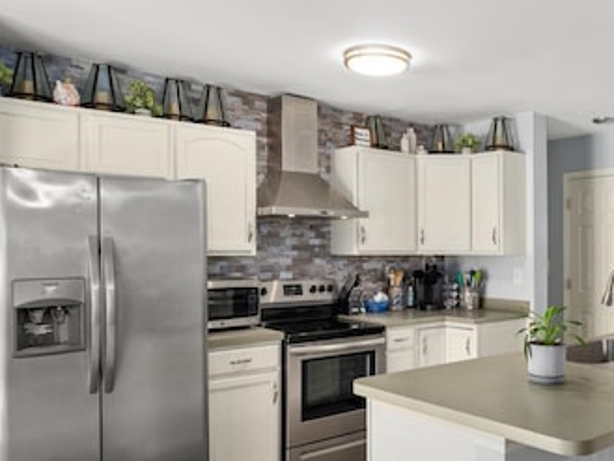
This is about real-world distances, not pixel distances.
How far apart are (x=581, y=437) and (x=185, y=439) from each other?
2148 millimetres

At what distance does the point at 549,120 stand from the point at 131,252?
346cm

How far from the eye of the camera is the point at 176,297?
3156 millimetres

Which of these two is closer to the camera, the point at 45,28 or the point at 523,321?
the point at 45,28

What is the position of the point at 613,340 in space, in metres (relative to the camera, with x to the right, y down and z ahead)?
(1.54, 0.55, 3.00)

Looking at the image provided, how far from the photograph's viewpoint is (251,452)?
3.63 m

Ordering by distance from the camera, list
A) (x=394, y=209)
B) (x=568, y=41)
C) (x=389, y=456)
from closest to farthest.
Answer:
1. (x=389, y=456)
2. (x=568, y=41)
3. (x=394, y=209)

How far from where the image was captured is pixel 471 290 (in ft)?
16.6

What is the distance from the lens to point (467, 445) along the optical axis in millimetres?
1835

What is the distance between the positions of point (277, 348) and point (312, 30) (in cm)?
176

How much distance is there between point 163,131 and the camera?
12.3 ft

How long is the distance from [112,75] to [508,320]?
2989mm

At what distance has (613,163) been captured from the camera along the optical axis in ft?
17.1

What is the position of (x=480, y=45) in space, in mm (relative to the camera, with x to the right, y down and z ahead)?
(888, -941, 3214)

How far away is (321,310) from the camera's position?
460 centimetres

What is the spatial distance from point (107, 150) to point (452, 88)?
2.07 m

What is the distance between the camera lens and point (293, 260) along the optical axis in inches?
179

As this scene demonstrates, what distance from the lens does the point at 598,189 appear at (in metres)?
5.34

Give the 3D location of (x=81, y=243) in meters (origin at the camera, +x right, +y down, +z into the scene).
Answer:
(-0.95, 0.06, 2.95)

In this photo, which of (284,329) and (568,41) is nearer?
(568,41)

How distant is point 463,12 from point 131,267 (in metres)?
1.87

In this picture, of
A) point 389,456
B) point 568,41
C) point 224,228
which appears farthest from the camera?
point 224,228

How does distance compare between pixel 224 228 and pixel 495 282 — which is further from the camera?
pixel 495 282
